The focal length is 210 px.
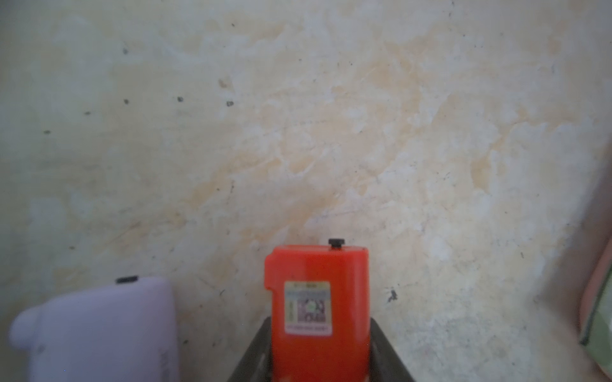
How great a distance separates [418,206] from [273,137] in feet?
0.27

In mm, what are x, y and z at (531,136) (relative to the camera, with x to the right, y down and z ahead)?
(135, -39, 133)

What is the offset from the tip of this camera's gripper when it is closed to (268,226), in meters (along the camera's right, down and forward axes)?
(-0.022, -0.039, 0.006)

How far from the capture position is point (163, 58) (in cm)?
10.2

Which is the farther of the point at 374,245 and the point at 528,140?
the point at 528,140

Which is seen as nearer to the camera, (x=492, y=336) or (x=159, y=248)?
(x=159, y=248)

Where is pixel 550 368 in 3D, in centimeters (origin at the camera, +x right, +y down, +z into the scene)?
(13.3, 8.7, 11.8)

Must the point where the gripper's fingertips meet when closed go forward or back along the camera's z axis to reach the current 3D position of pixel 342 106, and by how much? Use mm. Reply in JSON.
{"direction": "forward", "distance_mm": 19}

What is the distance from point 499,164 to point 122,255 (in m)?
0.20

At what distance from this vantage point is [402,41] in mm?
125

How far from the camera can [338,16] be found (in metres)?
0.12

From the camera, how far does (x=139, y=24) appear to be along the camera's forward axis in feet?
0.33

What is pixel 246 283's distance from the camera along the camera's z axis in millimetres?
97

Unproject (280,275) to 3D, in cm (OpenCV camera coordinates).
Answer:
(-1.1, 2.3, 7.1)

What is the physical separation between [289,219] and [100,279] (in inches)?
3.20

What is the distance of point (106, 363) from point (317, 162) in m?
0.10

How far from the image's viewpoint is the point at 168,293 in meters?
0.09

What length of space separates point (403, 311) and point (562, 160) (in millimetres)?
139

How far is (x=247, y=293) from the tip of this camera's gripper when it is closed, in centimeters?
3.2

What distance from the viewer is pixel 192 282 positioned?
9.4 cm

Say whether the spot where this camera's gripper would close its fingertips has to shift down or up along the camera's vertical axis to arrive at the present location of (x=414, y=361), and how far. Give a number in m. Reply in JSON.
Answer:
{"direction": "down", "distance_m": 0.024}

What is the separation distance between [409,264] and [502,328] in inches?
2.50

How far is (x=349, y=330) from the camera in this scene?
0.227 ft

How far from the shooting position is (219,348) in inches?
3.65

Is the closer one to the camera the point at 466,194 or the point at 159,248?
the point at 159,248
